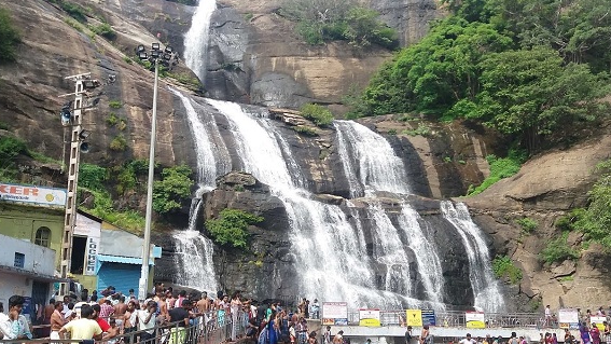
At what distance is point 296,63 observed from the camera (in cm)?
5707

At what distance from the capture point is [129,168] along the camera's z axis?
32480 mm

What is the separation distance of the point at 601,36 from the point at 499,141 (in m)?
10.1

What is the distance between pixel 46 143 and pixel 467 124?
2982cm

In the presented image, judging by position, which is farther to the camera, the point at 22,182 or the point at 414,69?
the point at 414,69

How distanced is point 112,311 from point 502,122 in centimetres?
3573

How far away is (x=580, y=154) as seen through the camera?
37.7 meters

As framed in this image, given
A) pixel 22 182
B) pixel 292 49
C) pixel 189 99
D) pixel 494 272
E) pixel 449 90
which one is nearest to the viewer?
pixel 22 182

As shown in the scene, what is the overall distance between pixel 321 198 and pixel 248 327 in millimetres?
16294

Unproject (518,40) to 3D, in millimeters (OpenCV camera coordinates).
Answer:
(16768, -10331, 47932)

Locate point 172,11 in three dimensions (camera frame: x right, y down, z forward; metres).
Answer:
(-13.13, -15.91, 60.58)

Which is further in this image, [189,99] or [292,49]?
[292,49]

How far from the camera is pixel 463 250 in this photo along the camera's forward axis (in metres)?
32.9

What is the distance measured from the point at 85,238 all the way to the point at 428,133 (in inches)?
1066

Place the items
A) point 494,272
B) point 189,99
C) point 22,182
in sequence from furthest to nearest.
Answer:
point 189,99 > point 494,272 > point 22,182

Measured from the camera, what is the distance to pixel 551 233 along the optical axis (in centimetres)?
3552

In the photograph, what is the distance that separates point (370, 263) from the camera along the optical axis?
30985 mm

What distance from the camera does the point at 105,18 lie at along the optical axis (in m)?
49.6

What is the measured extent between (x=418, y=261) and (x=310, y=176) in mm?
9714

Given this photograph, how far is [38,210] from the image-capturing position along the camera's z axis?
79.2ft

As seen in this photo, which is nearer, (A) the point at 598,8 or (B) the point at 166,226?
(B) the point at 166,226

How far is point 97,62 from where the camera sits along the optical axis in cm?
3645

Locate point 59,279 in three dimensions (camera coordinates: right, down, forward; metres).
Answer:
(-7.30, 3.20, 18.16)
